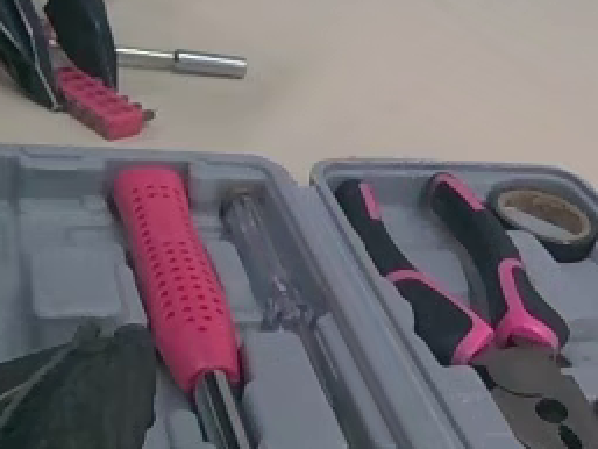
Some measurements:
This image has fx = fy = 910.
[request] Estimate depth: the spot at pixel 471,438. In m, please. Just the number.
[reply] 0.222
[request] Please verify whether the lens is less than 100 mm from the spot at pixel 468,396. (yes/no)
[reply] No.
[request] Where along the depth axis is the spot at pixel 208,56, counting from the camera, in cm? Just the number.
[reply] 43.8
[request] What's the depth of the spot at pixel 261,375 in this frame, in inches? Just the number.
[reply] 9.2
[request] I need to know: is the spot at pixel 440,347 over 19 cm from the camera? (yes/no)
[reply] Yes.
